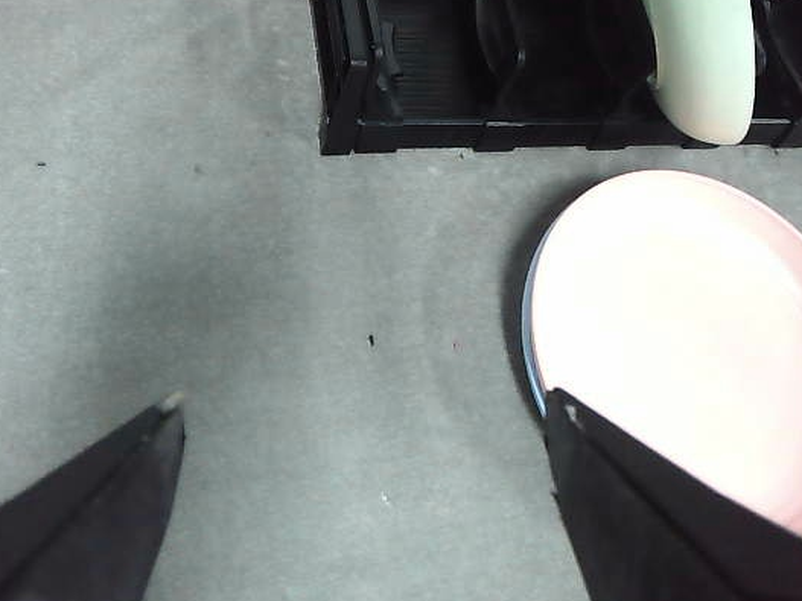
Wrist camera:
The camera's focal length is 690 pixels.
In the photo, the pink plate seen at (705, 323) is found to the right of the gripper.
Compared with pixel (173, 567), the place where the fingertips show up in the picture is higher.
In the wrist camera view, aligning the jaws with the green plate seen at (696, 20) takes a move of 132mm to the right and 59mm up.
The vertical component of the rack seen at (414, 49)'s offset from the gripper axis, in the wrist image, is 38mm up.
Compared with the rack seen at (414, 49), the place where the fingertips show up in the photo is lower.
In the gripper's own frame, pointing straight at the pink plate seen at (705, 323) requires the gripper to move down.
